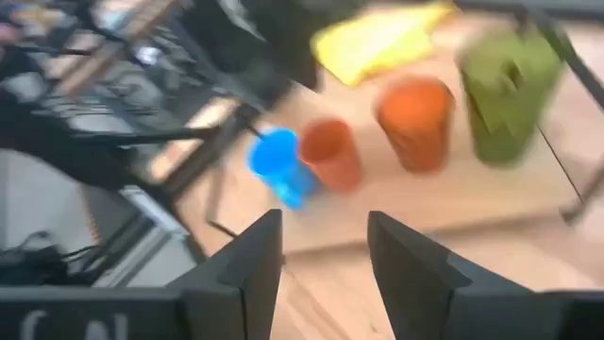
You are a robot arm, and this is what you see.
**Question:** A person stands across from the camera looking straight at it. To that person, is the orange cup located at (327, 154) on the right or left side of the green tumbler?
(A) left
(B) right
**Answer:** (B)

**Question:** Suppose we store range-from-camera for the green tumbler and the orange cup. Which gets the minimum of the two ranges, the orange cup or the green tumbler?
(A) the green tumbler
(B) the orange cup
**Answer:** (A)

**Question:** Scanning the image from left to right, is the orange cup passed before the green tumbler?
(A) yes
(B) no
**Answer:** (A)

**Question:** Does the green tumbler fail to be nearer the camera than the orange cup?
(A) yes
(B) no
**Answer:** (B)

